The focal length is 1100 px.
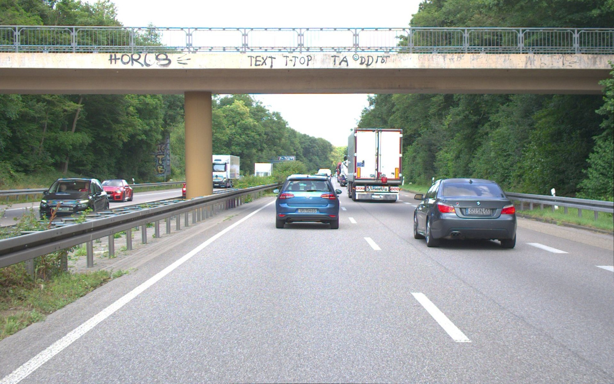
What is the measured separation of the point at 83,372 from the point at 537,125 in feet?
179

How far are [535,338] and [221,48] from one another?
1254 inches

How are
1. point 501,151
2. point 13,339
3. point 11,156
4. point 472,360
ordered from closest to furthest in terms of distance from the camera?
1. point 472,360
2. point 13,339
3. point 501,151
4. point 11,156

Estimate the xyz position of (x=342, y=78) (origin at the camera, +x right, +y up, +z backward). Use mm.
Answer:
(1461, 4306, -43221)

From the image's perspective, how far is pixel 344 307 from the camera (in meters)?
12.6

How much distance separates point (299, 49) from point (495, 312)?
29929 mm

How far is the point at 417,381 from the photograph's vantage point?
8.17 m

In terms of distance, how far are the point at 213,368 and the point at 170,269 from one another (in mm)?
8512

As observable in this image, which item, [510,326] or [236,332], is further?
[510,326]

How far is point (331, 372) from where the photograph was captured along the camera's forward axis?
27.8 ft

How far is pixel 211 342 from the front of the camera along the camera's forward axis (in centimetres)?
970

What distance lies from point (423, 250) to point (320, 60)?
20.3m

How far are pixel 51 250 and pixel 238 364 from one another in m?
5.35

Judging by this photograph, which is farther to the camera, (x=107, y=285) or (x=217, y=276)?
(x=217, y=276)

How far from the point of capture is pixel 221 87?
141 ft

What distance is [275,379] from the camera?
8188 mm

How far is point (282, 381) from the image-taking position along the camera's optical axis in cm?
801

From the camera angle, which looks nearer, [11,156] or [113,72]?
[113,72]

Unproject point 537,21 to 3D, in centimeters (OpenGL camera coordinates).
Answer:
(1089, 775, -5126)

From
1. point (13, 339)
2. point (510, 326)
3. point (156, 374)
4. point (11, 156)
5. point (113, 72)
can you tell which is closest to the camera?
point (156, 374)

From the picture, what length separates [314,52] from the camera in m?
41.2

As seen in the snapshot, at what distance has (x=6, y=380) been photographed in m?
7.93

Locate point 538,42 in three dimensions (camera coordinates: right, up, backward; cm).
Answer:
(1052, 652, -4938)
